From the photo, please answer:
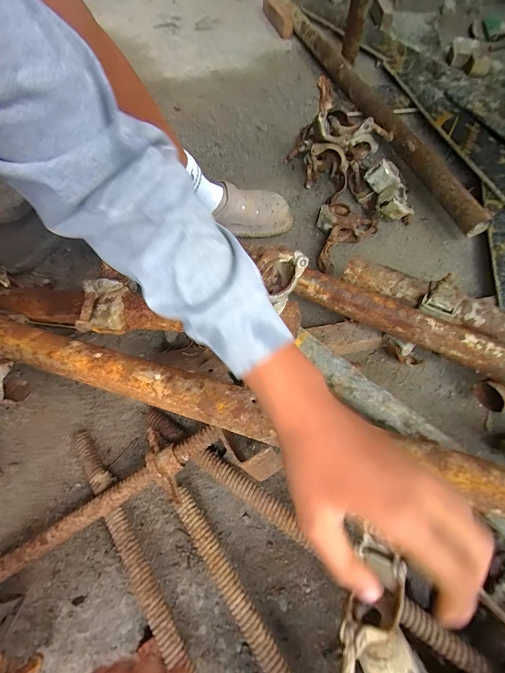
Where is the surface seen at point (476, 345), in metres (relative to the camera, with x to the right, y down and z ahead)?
(0.295, 0.011, 0.404)

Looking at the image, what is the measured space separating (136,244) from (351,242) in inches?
20.82

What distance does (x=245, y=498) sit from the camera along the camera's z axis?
1.380 ft

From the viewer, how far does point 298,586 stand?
417 millimetres

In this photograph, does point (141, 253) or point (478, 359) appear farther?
point (478, 359)

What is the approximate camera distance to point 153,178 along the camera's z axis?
0.735 ft

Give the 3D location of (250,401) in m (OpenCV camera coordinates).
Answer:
(-0.002, 0.070, 0.333)

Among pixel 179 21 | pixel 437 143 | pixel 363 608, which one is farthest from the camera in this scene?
pixel 179 21

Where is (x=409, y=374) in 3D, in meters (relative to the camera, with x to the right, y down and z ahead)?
(0.271, 0.065, 0.533)

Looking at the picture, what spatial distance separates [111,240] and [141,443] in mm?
360

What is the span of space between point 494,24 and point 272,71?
794mm

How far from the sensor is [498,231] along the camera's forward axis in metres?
0.610

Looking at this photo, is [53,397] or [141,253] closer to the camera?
[141,253]

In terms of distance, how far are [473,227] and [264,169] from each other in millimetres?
475

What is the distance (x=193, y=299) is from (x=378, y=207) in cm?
57.2

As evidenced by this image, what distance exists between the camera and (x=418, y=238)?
0.672 meters

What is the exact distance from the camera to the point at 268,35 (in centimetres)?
102.5

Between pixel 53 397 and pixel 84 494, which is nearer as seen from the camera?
pixel 84 494

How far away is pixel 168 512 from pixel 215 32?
1393mm

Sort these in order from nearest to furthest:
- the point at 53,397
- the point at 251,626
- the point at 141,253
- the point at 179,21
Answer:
the point at 141,253 → the point at 251,626 → the point at 53,397 → the point at 179,21

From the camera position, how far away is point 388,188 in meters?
0.633

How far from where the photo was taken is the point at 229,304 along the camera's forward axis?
217 mm

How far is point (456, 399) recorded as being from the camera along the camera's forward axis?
0.516m
